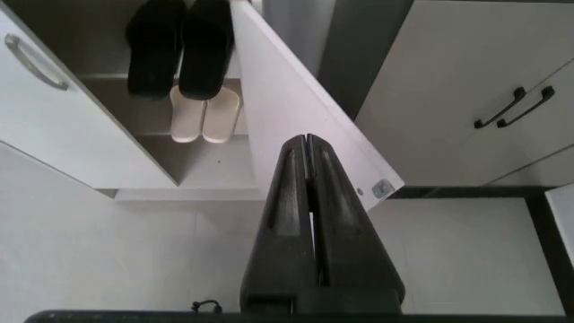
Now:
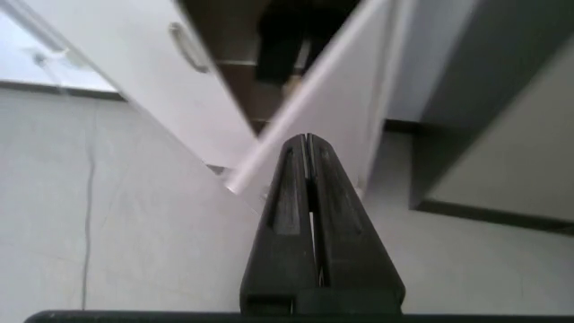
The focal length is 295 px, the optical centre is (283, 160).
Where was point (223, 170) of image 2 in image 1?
[118, 191]
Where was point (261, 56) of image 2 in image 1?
[130, 68]
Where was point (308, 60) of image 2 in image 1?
[186, 70]
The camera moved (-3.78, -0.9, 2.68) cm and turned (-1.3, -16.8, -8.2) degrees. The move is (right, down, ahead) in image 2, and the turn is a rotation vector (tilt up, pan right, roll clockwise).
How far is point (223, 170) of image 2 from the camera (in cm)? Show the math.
Match in image 1: (118, 191)
Lens distortion: small
With the camera's turn undone = (118, 191) rotated by (1.3, 16.8, 8.2) degrees = (216, 166)
Shift in x = 216 − 223 = -7 px, too small to triangulate
Depth by eye ≈ 117.6 cm
